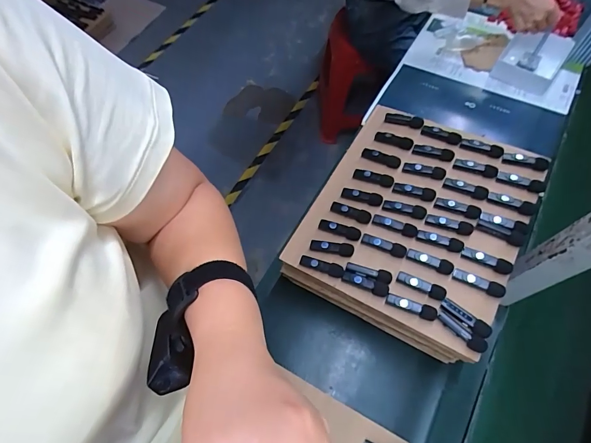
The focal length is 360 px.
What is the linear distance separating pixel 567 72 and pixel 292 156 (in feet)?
3.500

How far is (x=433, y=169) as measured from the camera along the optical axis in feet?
1.849

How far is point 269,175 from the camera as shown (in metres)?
1.665

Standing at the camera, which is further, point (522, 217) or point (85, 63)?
point (522, 217)

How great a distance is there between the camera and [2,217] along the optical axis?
16.9 centimetres

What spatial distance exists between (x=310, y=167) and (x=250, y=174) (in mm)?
285

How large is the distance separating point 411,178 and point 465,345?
0.264 meters

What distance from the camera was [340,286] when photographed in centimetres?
51.5

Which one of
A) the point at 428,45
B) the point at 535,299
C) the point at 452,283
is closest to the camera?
the point at 452,283

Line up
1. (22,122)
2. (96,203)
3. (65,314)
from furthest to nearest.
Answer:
(96,203) → (65,314) → (22,122)

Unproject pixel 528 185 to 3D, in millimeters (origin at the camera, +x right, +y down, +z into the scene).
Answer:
(346, -54, 531)

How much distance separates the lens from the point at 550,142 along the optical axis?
2.545 feet

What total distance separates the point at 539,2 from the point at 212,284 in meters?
0.827

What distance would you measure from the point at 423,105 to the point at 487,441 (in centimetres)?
70.2

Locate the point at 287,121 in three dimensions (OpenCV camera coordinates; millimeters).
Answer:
(-36, -483, 1729)

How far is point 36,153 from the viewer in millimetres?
175

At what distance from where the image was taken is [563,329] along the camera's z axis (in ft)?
2.018

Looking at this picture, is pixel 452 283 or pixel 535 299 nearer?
pixel 452 283

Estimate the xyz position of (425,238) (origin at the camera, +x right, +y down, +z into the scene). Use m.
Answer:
(0.190, 0.025, 0.521)

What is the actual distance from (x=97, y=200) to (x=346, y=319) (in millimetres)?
494

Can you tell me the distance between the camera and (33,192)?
0.179 metres

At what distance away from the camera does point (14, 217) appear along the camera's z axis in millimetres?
173

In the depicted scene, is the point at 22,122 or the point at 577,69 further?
the point at 577,69
